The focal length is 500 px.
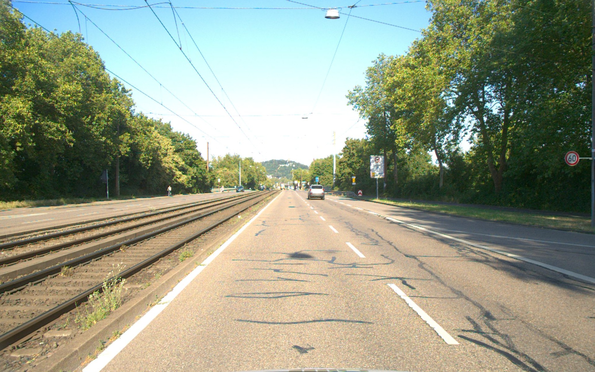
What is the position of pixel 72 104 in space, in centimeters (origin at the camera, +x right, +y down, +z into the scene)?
(-2032, -660, 4422)

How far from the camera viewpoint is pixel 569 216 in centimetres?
2590

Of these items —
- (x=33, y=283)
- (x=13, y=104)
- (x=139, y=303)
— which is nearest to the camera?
(x=139, y=303)

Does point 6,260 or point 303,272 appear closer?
point 303,272

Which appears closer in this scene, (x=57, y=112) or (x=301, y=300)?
(x=301, y=300)

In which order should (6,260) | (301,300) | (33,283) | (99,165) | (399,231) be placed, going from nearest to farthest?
1. (301,300)
2. (33,283)
3. (6,260)
4. (399,231)
5. (99,165)

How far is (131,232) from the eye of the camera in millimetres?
18304

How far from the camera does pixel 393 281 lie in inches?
326

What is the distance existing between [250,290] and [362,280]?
2.07 m

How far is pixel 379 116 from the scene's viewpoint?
6536cm

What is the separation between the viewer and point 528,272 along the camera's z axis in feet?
30.4

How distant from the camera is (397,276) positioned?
28.6ft

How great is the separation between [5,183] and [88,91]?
18.0 meters

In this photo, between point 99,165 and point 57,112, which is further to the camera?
point 99,165

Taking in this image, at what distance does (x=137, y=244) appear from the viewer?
46.3 ft

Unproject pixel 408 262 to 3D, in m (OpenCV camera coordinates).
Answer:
(2.19, 1.57, 10.36)

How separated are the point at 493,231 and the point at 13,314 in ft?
54.2

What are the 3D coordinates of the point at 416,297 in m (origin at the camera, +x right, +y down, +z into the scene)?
(1.61, 1.54, 7.06)

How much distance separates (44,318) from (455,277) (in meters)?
6.38

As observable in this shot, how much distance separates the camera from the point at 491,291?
7477mm

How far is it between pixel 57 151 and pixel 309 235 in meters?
39.3

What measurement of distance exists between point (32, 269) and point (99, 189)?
196 ft

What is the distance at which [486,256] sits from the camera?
11.3 m
